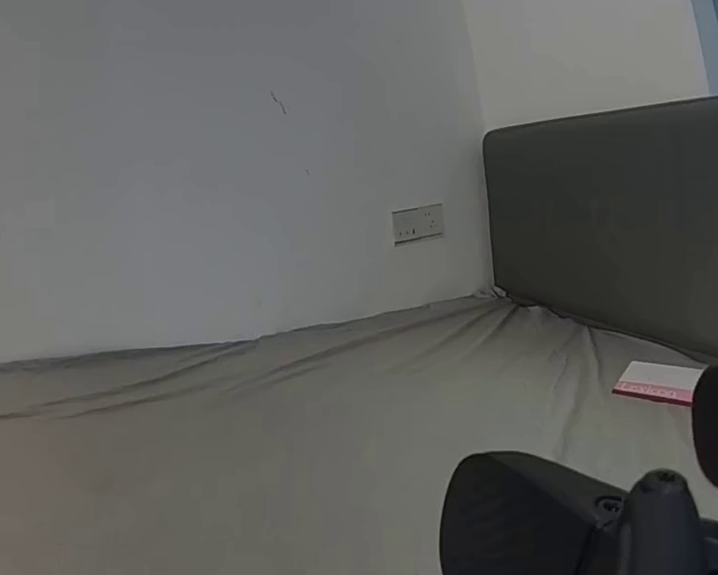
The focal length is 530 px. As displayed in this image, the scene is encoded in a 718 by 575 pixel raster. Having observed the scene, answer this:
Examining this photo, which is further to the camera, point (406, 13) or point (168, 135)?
point (406, 13)

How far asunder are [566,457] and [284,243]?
96.2 cm

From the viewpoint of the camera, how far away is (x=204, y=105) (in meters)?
1.338

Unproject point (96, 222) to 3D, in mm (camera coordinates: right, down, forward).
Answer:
(-690, -164, 1278)

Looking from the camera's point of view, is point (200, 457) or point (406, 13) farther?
point (406, 13)

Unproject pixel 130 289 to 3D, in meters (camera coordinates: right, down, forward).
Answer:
(-0.613, 0.014, 1.348)

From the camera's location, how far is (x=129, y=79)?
124.3 centimetres

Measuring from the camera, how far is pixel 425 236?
1.677 metres

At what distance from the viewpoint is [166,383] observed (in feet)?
3.879

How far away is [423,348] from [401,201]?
487 millimetres

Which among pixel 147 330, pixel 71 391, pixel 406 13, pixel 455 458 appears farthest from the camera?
pixel 406 13

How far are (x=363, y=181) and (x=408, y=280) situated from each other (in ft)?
1.107

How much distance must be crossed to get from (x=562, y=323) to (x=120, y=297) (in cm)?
119.5

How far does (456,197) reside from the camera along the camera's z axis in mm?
1702

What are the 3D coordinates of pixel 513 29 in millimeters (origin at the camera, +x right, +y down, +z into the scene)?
(505, -711, 1450)

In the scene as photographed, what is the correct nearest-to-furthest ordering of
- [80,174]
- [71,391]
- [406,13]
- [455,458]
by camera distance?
[455,458] < [71,391] < [80,174] < [406,13]

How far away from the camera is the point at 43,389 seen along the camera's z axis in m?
1.105

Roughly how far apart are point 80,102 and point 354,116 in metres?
0.787

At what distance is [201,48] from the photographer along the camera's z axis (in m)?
1.306

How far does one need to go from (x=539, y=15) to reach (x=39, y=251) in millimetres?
1531

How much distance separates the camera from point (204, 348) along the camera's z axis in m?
1.413

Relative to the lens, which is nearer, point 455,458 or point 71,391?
point 455,458

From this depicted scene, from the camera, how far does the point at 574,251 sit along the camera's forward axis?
138.6 cm
